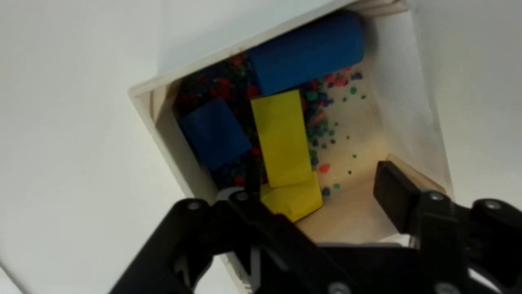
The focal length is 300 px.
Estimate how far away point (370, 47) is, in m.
0.177
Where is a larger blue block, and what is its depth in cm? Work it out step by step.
Pixel: (321, 48)
Edges: (254, 71), (363, 32)
Size in the image = √((363 − 254)² + (71 − 32)²) = 116 px
Actual size ≈ 6.1 cm
Depth = focal length × actual size ÷ size in the image = 300 × 6.1 ÷ 116 = 15.8 cm
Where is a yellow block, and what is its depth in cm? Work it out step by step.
Pixel: (278, 111)
Edges: (260, 144), (305, 134)
Size in the image = √((305 − 260)² + (144 − 134)²) = 46 px
Actual size ≈ 2.8 cm
Depth = focal length × actual size ÷ size in the image = 300 × 2.8 ÷ 46 = 18.3 cm
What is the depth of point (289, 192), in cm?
19.4
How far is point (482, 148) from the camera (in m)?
0.222
